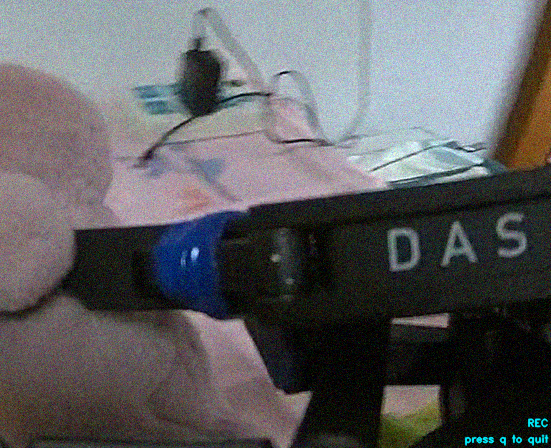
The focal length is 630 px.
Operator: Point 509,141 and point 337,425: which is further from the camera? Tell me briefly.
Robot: I'd go with point 509,141.
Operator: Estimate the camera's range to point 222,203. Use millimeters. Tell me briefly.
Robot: Approximately 595 mm.
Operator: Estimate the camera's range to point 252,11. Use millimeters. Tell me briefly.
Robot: The depth is 796 mm.
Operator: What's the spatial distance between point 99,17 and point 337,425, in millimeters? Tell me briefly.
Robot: Straight line: 671 mm.
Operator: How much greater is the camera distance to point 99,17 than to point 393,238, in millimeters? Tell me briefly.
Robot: Roughly 580 mm farther from the camera.
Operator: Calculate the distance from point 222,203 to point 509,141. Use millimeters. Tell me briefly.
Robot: 1175 mm
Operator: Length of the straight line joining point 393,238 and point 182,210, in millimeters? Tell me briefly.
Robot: That's roughly 504 mm.
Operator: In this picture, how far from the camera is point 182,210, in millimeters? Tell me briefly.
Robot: It's 571 mm away.
